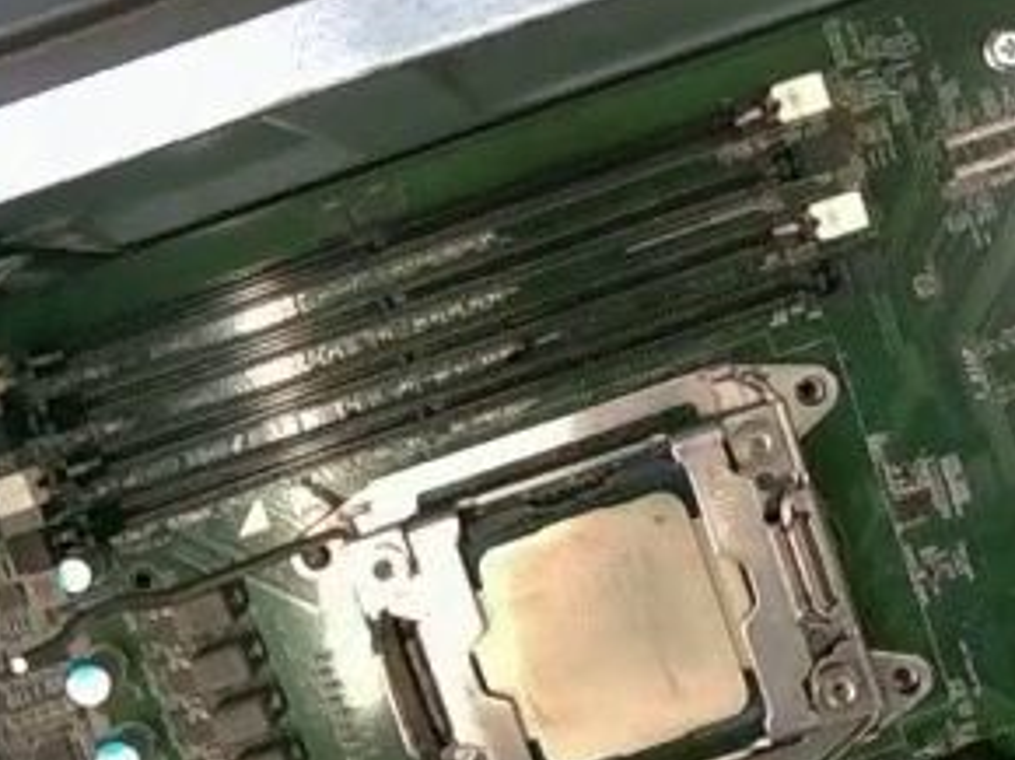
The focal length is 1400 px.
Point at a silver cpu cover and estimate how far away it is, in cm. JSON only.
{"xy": [775, 551], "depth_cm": 24.5}
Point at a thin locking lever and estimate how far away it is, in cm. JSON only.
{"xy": [211, 579], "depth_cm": 24.9}
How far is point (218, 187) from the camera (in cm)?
22.7
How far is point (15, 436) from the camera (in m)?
0.24
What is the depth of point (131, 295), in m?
0.25
